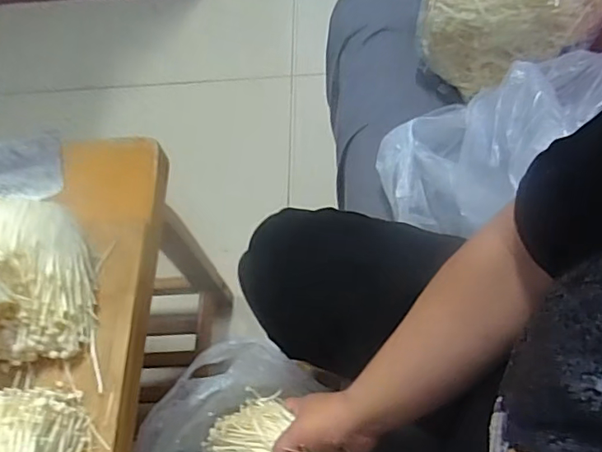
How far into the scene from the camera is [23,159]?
2.122ft

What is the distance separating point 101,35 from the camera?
1.53m

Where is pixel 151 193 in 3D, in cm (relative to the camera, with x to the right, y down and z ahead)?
(-16.6, -3.6, 62.0)

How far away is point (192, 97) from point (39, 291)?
959 millimetres

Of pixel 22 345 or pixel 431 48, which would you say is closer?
pixel 22 345

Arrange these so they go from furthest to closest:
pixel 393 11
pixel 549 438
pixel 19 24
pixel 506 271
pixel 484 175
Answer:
pixel 19 24 → pixel 393 11 → pixel 484 175 → pixel 506 271 → pixel 549 438

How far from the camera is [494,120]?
551 millimetres

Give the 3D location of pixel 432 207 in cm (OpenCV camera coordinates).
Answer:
(16.4, -2.1, 63.1)

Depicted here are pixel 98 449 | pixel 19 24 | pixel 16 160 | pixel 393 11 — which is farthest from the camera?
pixel 19 24

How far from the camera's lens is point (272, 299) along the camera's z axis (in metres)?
0.51

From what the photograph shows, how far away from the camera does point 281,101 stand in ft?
4.44

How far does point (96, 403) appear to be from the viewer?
472mm

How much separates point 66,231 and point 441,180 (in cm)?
40.3

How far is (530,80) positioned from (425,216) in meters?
0.19

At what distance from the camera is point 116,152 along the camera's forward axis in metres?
0.62

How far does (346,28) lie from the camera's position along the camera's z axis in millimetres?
843

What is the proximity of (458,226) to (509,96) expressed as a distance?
151 millimetres

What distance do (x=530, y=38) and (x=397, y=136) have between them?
0.617ft

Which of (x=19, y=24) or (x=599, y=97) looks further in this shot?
(x=19, y=24)

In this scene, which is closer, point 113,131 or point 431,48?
point 431,48

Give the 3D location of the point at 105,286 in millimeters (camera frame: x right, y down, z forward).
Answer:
(-185, 60, 519)

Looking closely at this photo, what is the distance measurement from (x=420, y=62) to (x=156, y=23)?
1007 mm

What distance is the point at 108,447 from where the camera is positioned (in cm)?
45.1
